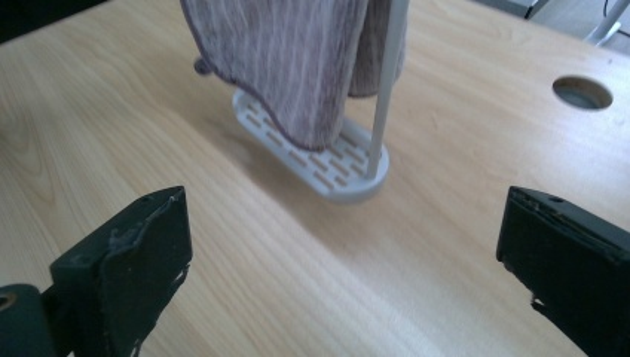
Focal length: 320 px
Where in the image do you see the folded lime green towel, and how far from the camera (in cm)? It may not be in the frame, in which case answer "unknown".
unknown
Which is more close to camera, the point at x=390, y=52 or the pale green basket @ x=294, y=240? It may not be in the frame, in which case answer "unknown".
unknown
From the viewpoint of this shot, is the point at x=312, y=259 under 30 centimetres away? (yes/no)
Yes
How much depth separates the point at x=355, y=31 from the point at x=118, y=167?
12.5 centimetres
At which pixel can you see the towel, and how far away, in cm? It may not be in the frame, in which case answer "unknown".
x=288, y=51, 18.6 centimetres
